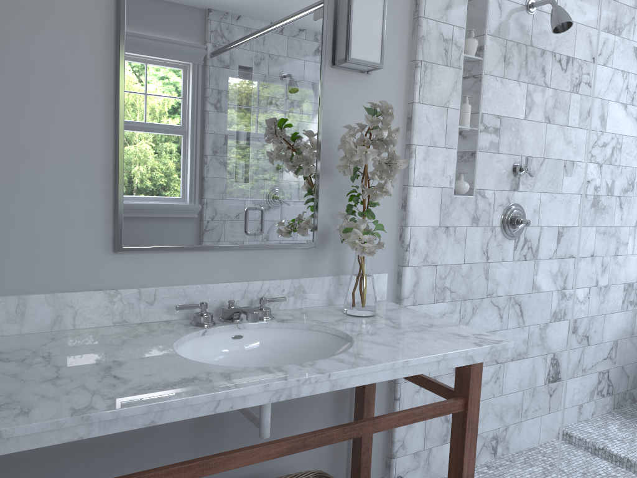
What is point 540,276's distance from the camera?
14.8ft

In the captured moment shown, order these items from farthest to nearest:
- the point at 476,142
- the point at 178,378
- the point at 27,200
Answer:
the point at 476,142
the point at 27,200
the point at 178,378

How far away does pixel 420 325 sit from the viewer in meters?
1.83

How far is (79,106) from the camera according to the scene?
5.11 ft

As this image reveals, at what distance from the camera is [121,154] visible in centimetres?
160

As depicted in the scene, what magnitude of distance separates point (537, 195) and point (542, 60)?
54.5 inches

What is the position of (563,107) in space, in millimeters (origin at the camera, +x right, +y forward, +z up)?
(2229, 5011, 1195)

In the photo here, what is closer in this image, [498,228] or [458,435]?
[458,435]

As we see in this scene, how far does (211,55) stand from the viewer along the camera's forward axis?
1.72 meters

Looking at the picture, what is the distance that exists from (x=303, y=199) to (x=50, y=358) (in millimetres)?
955

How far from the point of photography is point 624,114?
196 inches

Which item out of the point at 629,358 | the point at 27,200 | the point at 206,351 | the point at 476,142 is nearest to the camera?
the point at 27,200

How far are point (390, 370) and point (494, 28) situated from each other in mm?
4876

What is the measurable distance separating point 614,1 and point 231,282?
5187 mm

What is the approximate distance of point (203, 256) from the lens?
180 cm

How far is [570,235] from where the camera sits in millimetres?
4620

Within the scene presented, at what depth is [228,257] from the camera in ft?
6.06

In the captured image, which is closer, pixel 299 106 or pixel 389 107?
pixel 389 107

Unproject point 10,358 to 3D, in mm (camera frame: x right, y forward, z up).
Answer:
(-742, 1329, -287)

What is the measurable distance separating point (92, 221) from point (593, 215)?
4.30 meters

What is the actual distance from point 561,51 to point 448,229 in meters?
2.04

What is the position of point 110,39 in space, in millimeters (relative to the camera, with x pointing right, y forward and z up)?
(-596, 1579, 571)

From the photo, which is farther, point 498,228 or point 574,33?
point 574,33
